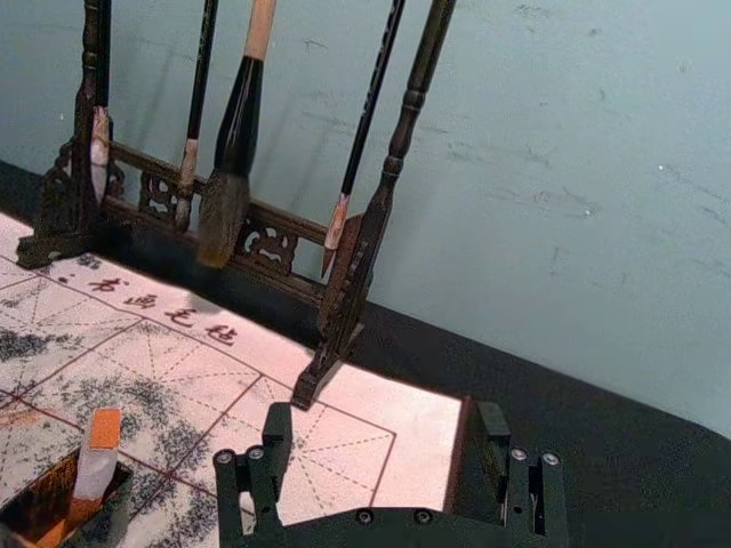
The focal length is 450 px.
Query: What is the depth value of pixel (67, 402) (mm)? Don't use digits.
Result: Two hundred fifty-three millimetres.
Query: Find the distance between pixel (208, 260) and the camera. [mm] Don't use digits.
Result: Three hundred nineteen millimetres.
Query: From this vantage point, how far off is pixel (104, 442) (mm)? Don't use digits.
Result: One hundred seventy-two millimetres.
